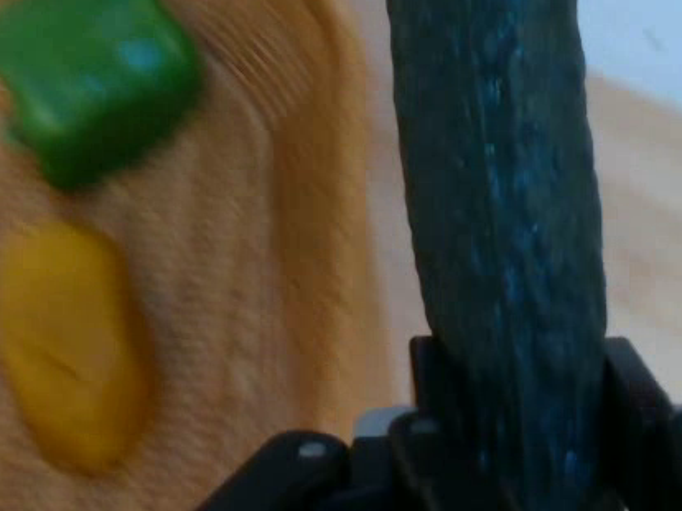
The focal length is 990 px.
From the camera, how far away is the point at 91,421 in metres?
0.35

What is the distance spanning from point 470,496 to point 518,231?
0.04 meters

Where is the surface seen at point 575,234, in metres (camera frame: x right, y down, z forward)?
(0.035, -0.003, 0.150)

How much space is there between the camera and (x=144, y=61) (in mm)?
388

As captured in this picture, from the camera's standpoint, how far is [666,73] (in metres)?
0.41

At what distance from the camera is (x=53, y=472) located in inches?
14.68

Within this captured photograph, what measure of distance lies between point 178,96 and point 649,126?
7.55 inches

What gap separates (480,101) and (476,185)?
12mm

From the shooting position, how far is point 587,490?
6.05 inches

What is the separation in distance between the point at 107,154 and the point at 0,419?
0.11m

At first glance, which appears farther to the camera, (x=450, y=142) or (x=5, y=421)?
(x=5, y=421)

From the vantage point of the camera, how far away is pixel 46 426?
349mm

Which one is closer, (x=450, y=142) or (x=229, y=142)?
(x=450, y=142)

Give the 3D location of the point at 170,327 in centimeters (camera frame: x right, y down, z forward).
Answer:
(-6.7, 2.8, 39.0)

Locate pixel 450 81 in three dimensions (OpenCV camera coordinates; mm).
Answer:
(16, -26, 146)

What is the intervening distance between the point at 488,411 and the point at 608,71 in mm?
298

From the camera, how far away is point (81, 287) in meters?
0.36

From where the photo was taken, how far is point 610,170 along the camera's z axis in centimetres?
39.8

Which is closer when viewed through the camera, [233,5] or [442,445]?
[442,445]

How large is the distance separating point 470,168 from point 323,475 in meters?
0.05

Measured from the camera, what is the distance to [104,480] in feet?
1.21
